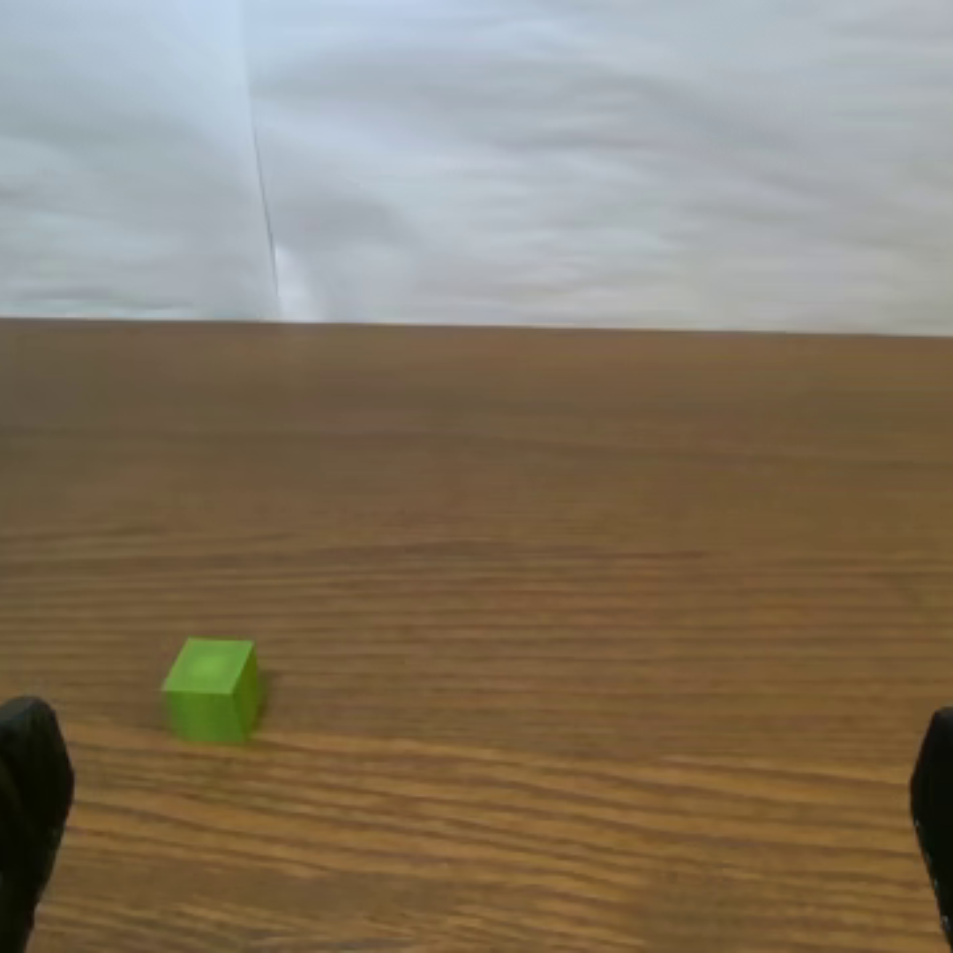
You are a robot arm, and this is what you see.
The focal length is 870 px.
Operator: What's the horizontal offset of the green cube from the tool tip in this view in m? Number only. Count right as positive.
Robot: -0.099
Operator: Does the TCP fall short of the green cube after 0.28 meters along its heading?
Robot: No
